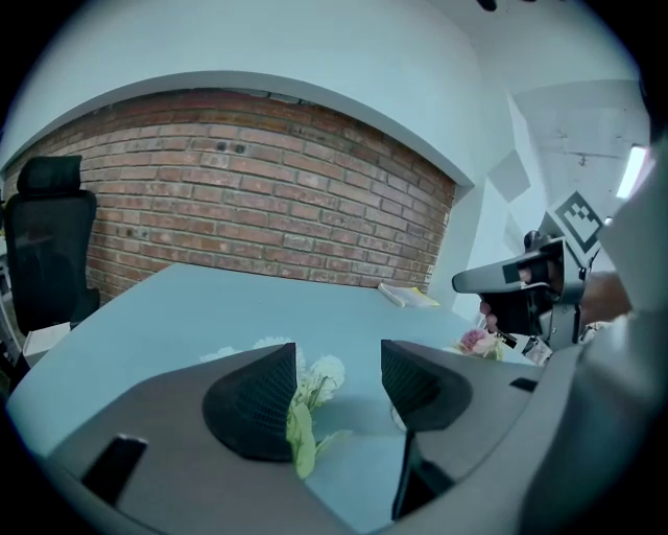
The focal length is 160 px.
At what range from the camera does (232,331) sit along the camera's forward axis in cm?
26.2

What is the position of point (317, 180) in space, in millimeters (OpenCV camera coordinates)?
(-69, -318, 543)

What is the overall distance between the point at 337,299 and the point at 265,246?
0.327 meters

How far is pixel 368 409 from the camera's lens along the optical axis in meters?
0.177

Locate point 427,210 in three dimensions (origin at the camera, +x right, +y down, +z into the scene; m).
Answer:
(0.474, -0.286, 0.732)

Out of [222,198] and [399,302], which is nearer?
[222,198]

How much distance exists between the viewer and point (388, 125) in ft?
1.513

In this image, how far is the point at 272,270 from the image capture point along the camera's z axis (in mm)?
584

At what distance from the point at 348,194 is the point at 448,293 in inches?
28.65

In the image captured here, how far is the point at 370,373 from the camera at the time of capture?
247 millimetres

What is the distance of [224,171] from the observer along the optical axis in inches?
17.13

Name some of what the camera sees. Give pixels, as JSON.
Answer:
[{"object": "leaf", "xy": [301, 440]}]

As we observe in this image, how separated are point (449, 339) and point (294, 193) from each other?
0.715m

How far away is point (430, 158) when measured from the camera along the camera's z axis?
57.8 centimetres

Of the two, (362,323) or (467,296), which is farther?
(467,296)

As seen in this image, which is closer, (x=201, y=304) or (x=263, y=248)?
(x=201, y=304)

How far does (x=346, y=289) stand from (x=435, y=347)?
38.7 cm

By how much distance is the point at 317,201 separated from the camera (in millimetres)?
566
